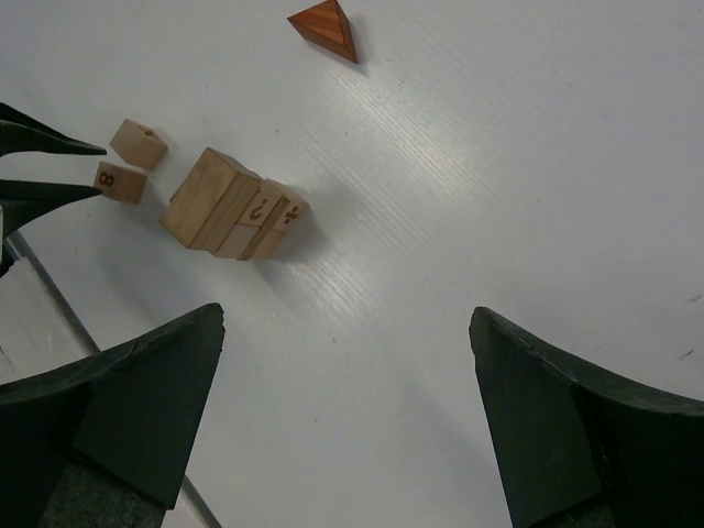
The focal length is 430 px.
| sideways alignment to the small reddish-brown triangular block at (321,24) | 2.7 cm to the left |
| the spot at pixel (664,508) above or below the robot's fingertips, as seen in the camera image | below |
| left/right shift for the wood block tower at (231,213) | 8.0 cm to the left |
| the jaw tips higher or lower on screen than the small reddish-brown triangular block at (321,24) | lower |
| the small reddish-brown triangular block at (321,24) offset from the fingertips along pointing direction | 26.7 cm |
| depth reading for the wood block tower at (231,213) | 28.1 cm |
